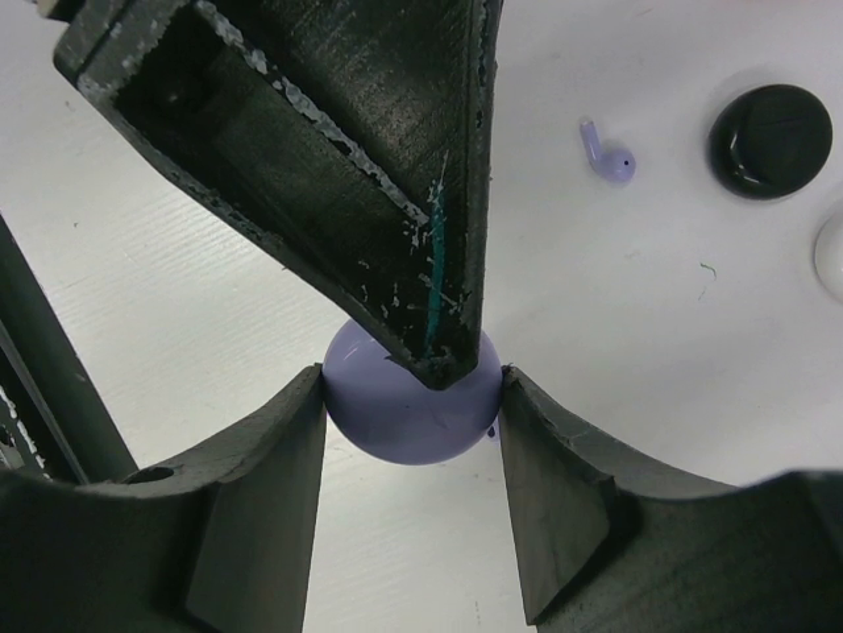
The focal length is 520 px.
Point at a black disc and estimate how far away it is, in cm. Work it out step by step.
Position in the image: (771, 137)
Edge pixels: (770, 86), (770, 198)
Apparent span = 198 - 86 = 112 px
Actual span: about 4.7 cm
Distance = focal length * actual span / apparent span = 520 * 4.7 / 112 = 21.8 cm
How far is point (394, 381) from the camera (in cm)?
13.1
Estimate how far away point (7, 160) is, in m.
0.256
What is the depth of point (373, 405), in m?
0.133
